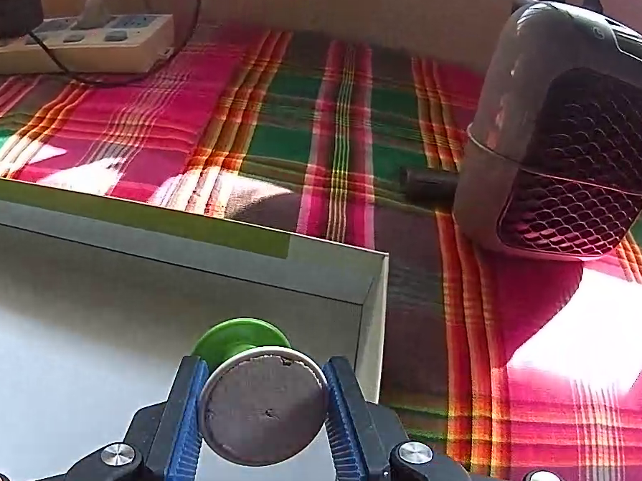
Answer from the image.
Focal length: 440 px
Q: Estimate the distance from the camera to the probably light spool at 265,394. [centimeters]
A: 10.3cm
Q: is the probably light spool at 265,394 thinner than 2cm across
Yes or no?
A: No
